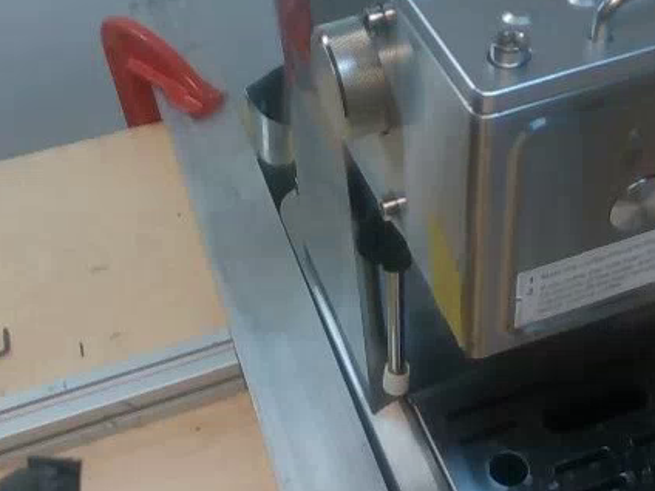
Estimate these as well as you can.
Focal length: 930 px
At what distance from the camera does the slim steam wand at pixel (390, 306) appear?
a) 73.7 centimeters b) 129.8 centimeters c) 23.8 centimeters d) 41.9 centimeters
d
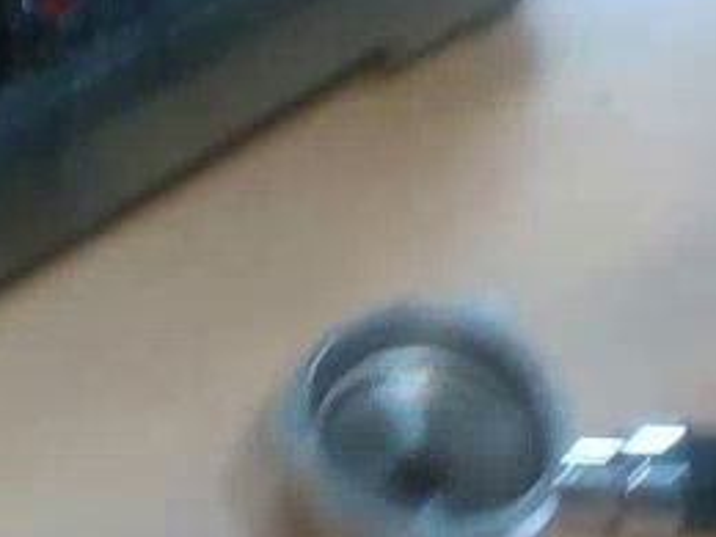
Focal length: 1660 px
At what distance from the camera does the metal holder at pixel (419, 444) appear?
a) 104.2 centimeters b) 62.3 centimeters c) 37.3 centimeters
c
